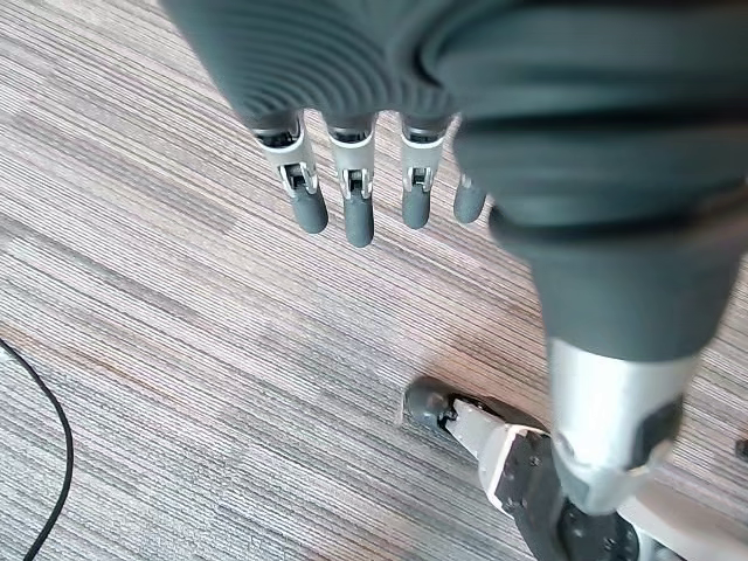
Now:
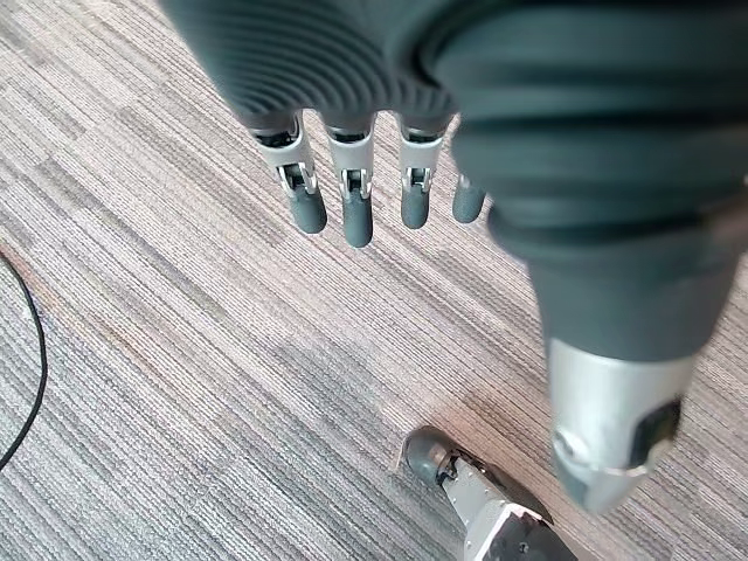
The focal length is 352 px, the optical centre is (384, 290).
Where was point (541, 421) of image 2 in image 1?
[530, 347]
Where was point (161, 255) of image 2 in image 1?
[112, 269]
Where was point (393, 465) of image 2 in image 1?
[397, 419]
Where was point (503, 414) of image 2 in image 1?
[492, 349]
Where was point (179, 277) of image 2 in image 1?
[138, 288]
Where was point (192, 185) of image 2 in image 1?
[119, 186]
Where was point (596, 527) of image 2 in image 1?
hidden
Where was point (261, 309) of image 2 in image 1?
[232, 302]
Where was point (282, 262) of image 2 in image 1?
[239, 248]
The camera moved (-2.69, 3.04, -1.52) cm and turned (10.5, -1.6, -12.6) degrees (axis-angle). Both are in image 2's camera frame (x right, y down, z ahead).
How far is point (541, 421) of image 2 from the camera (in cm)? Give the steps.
Match in image 1: (530, 347)
Lens distortion: small
Without the rotation = (530, 347) rotated by (-10.5, 1.6, 12.6) degrees = (526, 451)
Shift in y = 451 - 421 = 30 px
Pixels from centre = 451 - 290 = 161 px
Depth = (focal length × move down - pixels from centre × move ahead) / shift = (352 × 3.04 - 161 × (-1.52)) / 30 = (1070.08 - (-244.72)) / 30 = 1314.8 / 30 = 43.8 cm
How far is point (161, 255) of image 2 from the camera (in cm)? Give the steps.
Match in image 1: (112, 269)
Lens distortion: small
Without the rotation = (112, 269) rotated by (-10.5, 1.6, 12.6) degrees = (133, 277)
Shift in x = 133 - 161 = -28 px
Pixels from centre = 133 - 384 = -251 px
Depth = (focal length × move right - pixels from centre × move ahead) / shift = (352 × (-2.69) - (-251) × (-1.52)) / (-28) = (-946.88 - 381.52) / (-28) = -1328.4 / (-28) = 47.4 cm
